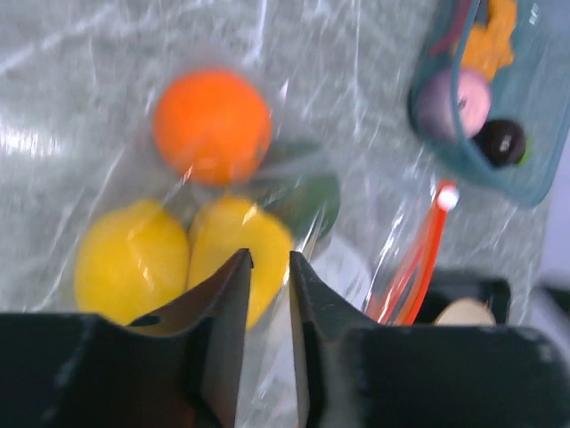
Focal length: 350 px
### Which is the far one, the spot at 374,238 or the spot at 94,49?
the spot at 374,238

### What is the distance between the spot at 379,353 and the spot at 165,358, measured point to point?
3.2 centimetres

### Which is nearer in depth, the spot at 181,94 or the spot at 379,353?
the spot at 379,353

### distance camera the spot at 358,176
36.4 centimetres

### The spot at 207,235 or the spot at 165,358: which one is farther away from the camera?
the spot at 207,235

